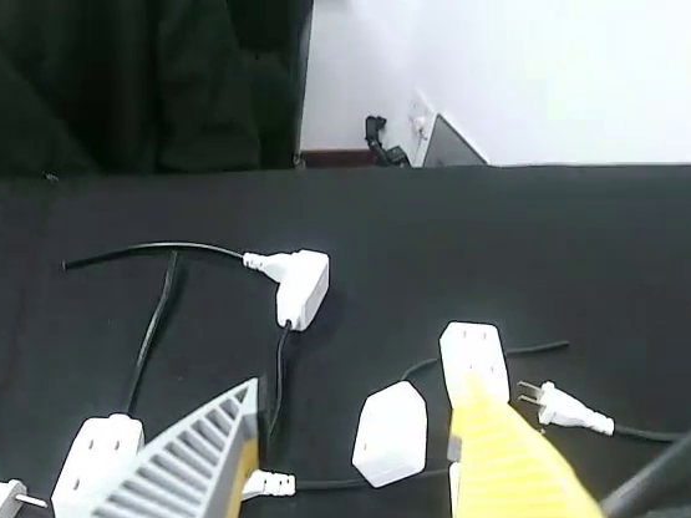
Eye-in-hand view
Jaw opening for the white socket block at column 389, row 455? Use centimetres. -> 3.3 cm.
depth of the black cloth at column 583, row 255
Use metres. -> 0.420 m.
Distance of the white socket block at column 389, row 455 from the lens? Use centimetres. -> 25.7 cm.
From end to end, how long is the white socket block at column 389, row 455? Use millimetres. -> 50 mm.
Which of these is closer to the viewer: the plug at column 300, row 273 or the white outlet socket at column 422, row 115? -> The plug.
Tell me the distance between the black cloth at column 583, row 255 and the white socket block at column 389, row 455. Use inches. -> 10.1 in.
